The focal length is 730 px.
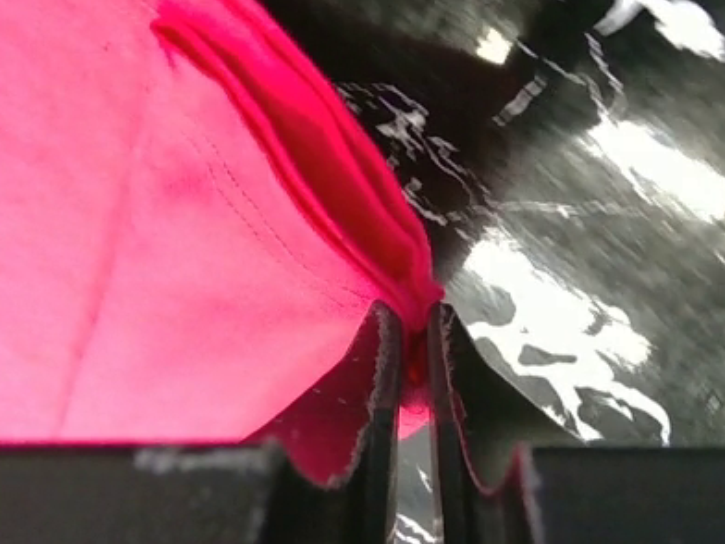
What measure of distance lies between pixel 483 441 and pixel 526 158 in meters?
0.10

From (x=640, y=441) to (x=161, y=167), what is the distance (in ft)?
0.51

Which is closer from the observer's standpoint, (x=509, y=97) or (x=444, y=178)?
(x=509, y=97)

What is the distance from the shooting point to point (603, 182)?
16.0 centimetres

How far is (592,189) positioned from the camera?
162 mm

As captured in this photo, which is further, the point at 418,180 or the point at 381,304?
the point at 418,180

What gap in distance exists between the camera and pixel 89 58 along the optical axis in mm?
184

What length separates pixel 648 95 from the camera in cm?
14.3

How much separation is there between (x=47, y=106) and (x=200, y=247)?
0.185 feet

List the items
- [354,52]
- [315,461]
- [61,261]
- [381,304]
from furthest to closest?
[61,261]
[354,52]
[381,304]
[315,461]

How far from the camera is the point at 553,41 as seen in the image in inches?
5.66

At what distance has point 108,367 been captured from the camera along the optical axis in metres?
0.25

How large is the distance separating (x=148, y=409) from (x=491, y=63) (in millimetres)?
165

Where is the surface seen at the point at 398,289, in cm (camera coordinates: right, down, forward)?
(0.8, 0.4, 15.2)

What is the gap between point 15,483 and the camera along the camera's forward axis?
35mm

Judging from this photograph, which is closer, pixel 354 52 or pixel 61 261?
pixel 354 52

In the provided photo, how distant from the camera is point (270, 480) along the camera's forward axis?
0.134 ft

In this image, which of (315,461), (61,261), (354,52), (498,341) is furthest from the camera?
(61,261)

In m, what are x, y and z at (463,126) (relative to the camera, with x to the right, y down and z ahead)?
(0.023, -0.034, 0.165)

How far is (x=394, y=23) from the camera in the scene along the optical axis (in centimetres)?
15.5

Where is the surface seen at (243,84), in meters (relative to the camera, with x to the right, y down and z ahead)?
(-0.027, -0.043, 0.166)

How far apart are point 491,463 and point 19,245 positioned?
21.0 cm

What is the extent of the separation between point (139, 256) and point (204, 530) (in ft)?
0.61
